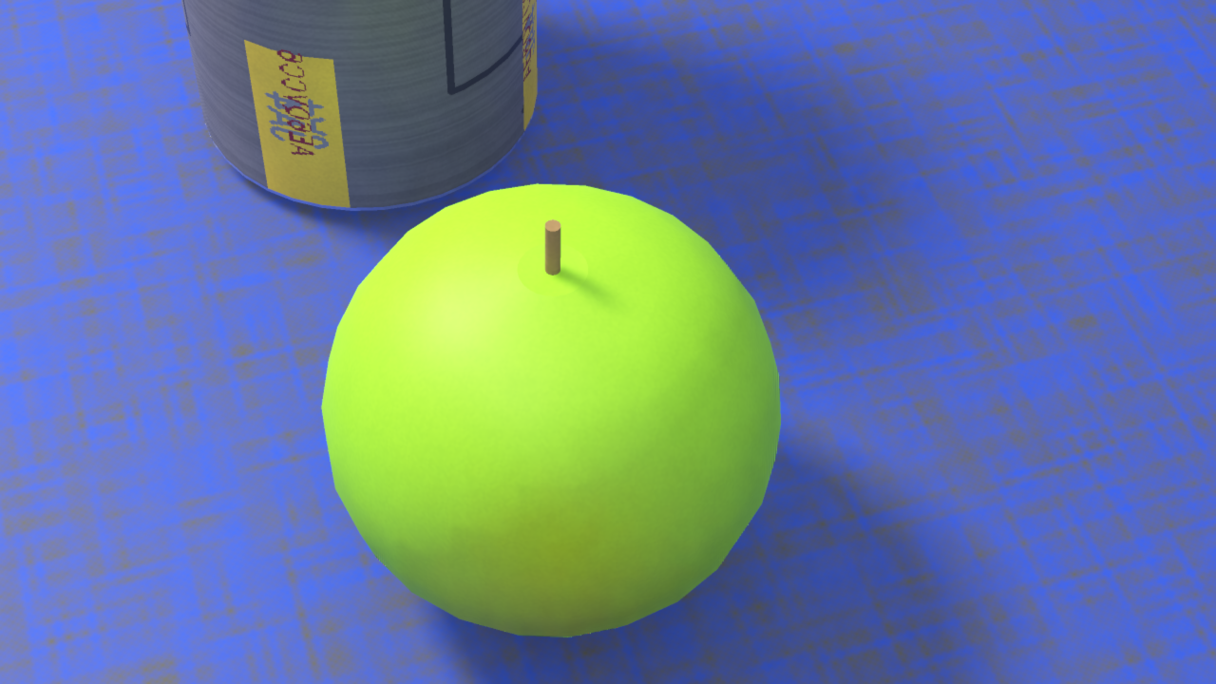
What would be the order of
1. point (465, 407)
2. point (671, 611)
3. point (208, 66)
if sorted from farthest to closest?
point (208, 66) > point (671, 611) > point (465, 407)

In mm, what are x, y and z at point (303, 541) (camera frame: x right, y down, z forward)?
(-56, 37, 360)

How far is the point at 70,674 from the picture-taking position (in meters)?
0.34

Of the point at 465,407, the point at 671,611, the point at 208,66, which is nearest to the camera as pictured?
the point at 465,407

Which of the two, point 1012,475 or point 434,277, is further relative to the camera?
point 1012,475

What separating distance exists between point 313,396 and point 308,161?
51mm

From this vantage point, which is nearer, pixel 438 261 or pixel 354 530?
pixel 438 261

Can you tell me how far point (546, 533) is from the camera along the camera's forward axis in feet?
0.99

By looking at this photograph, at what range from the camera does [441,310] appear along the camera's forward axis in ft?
1.00

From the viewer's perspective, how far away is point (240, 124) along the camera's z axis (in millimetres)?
401

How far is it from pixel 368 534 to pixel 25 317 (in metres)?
0.11

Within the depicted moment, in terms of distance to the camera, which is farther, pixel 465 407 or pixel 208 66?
pixel 208 66

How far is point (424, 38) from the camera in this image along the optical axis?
0.38m

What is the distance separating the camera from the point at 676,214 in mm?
416

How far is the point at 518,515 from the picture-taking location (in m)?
0.30

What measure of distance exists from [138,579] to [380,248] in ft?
0.30

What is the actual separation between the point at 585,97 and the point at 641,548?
0.520 ft

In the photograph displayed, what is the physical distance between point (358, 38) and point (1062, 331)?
15.3 centimetres

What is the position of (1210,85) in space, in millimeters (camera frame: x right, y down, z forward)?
(138, -59, 445)

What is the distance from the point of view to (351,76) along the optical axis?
1.244ft

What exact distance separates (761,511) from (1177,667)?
3.14 inches

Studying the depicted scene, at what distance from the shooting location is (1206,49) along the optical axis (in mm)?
453

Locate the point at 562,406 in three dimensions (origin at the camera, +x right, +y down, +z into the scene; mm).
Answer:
(-7, 10, 298)
